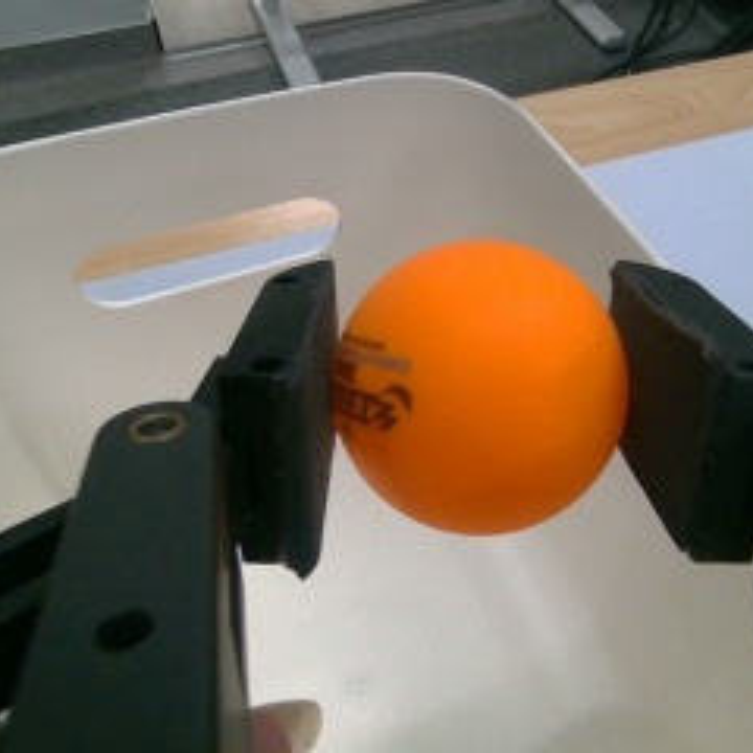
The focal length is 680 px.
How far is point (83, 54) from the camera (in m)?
1.611
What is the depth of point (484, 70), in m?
1.700
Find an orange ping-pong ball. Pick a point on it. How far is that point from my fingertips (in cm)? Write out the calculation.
Where the fingertips would meet: pixel (459, 347), depth ≈ 10.8 cm
Orange ping-pong ball: pixel (481, 384), depth ≈ 9.2 cm
Forward = object depth - fingertip depth = 9.2 - 10.8 = -1.6 cm
Right of the fingertips ≈ 0.2 cm
Down from the fingertips ≈ 0.6 cm
Total distance = sqrt(forward^2 + right^2 + down^2) = sqrt((-1.6)^2 + 0.2^2 + 0.6^2) = 1.7 cm
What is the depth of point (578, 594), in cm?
25.8
